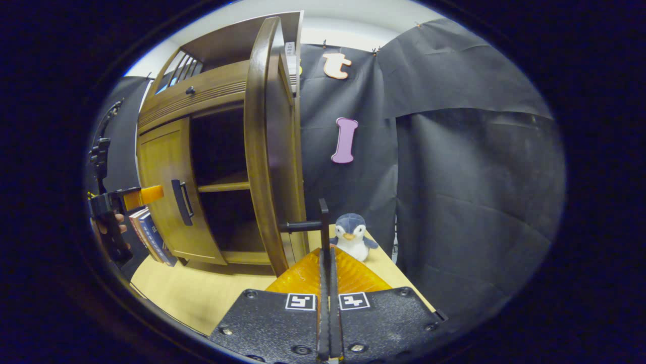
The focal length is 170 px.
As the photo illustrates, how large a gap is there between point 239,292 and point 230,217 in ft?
1.465

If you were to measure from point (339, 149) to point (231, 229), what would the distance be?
31.27 inches

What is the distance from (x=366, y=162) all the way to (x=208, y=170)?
0.912m

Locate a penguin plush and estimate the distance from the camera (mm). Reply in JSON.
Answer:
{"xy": [351, 237], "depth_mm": 482}

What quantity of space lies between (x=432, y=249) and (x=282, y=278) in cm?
78.0

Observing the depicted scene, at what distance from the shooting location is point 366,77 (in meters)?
0.868

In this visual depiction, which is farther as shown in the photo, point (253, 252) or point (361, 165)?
point (361, 165)

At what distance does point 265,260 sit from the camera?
474mm

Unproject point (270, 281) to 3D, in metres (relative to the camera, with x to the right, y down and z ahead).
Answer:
(-0.189, 0.388, 0.461)

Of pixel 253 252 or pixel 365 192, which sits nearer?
pixel 253 252

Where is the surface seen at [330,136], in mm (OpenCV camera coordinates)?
(39, -342, 959)

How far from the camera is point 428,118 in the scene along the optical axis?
54.8cm

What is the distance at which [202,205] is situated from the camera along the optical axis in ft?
1.190

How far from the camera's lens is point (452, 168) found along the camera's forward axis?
19.14 inches

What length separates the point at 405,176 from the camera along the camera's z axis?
865 millimetres

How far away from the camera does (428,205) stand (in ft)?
2.089

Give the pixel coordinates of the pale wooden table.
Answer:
[191, 293]

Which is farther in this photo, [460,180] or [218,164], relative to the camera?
[218,164]

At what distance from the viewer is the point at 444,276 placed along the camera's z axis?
0.464 meters
